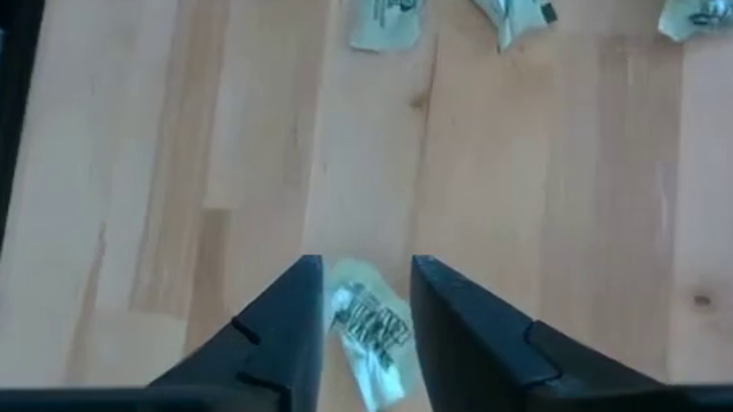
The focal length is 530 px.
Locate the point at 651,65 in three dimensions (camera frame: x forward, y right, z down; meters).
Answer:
(0.197, 0.103, -0.051)

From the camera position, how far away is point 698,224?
19.0 cm

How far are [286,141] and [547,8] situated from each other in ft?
0.359

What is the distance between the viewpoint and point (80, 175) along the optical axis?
0.738 feet

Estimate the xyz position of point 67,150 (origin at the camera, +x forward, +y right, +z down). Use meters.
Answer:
(0.227, -0.135, -0.025)

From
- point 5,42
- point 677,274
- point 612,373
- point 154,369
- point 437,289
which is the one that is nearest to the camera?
point 612,373

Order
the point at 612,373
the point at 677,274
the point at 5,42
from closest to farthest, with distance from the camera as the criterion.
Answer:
the point at 612,373
the point at 677,274
the point at 5,42

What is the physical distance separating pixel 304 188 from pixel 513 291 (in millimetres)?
88

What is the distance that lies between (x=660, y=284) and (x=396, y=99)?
0.376ft

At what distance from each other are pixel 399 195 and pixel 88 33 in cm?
16.2

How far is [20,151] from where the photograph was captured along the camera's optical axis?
0.230 meters

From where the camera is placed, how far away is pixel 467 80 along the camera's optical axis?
0.206 meters

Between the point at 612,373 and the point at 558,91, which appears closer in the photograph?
the point at 612,373

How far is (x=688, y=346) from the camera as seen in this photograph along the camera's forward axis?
18.6 centimetres

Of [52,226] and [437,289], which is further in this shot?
[52,226]

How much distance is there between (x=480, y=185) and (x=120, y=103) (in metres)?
0.158

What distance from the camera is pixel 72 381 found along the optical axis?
216mm

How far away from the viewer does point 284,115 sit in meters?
0.214

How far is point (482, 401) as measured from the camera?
0.075 m

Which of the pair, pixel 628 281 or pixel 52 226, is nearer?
pixel 628 281

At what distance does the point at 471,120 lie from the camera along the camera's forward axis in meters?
0.204

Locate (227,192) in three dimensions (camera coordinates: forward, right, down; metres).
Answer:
(0.215, -0.057, -0.006)

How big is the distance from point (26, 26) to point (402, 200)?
19.7 cm
